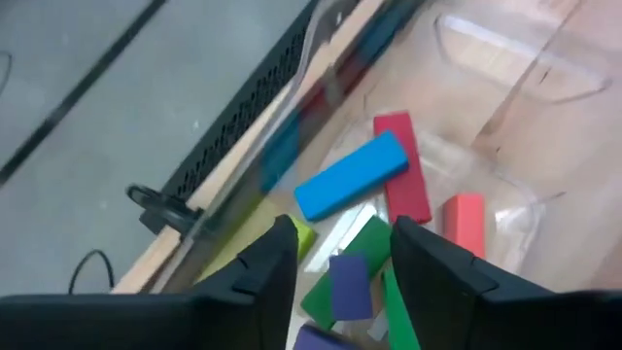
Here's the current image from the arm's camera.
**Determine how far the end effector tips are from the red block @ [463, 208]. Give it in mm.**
~102 mm

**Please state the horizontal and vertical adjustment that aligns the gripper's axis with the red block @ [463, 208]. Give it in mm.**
75 mm right and 22 mm down

